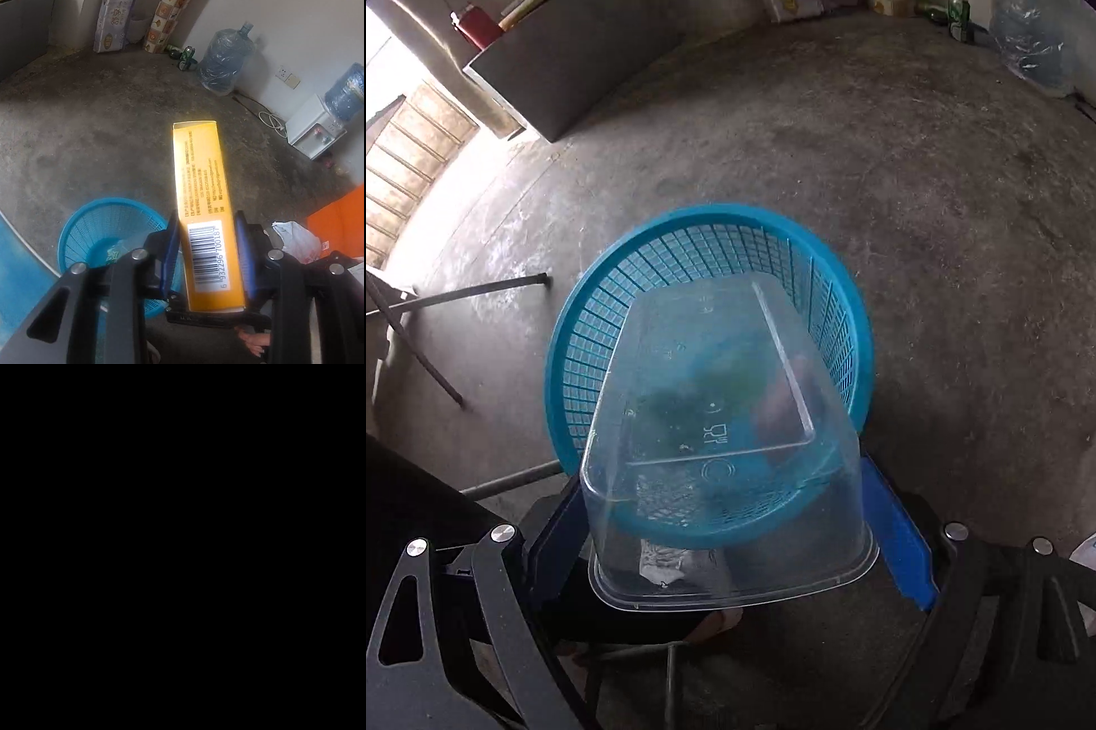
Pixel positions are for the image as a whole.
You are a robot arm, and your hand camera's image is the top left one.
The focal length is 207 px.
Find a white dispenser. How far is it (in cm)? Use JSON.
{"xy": [315, 130], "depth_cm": 115.8}
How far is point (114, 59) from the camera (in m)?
0.933
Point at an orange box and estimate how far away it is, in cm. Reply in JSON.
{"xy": [351, 214], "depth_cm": 68.6}
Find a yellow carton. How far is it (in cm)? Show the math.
Position in the image: (204, 194)
Endpoints: (179, 220), (233, 214)
Span in pixels = √((233 − 179)² + (220 − 214)²) = 54 px
True span ≈ 2.8 cm
Depth = focal length × true span / span in pixels = 207 × 2.8 / 54 = 10.7 cm
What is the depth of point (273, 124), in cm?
132.3
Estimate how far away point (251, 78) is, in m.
1.280
